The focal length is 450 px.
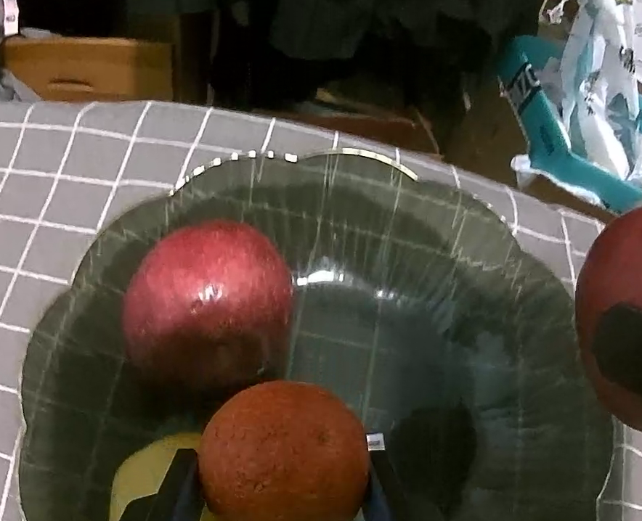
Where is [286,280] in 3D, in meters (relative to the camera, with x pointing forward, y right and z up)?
(0.175, -0.014, -0.008)

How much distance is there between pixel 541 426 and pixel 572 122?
433 mm

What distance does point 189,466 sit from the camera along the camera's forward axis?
0.09 metres

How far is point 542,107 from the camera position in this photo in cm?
43.5

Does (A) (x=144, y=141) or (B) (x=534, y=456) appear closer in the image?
(B) (x=534, y=456)

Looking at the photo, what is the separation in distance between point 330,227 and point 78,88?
2.100 ft

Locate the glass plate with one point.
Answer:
(500,290)

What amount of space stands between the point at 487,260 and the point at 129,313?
0.17 metres

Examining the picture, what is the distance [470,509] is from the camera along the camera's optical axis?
6.83 inches

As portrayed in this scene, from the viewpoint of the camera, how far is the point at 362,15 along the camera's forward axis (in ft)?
1.38

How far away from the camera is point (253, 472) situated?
0.286 feet

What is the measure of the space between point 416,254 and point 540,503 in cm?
13.6

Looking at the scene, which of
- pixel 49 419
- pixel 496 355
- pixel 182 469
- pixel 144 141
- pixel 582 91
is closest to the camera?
pixel 182 469

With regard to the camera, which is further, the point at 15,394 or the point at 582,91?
the point at 582,91

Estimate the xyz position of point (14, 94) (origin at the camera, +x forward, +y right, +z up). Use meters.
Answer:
(0.593, -0.501, 0.313)

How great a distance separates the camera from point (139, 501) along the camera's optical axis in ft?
0.25

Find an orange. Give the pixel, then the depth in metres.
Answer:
[284, 464], 0.088 metres

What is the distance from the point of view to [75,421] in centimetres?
14.7

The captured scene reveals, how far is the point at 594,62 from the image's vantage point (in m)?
0.40

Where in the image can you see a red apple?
(208, 304)
